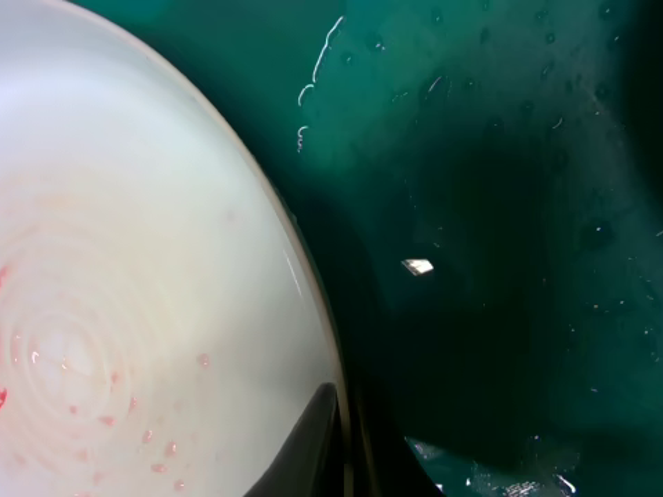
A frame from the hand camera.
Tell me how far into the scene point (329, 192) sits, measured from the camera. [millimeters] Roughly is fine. 98 millimetres
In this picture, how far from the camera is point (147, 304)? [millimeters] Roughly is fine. 118 millimetres
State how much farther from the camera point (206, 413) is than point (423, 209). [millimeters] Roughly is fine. 25 millimetres
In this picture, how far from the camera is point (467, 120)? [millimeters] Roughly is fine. 87 millimetres
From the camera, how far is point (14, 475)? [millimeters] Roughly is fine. 145 millimetres
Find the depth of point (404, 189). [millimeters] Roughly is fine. 93 millimetres
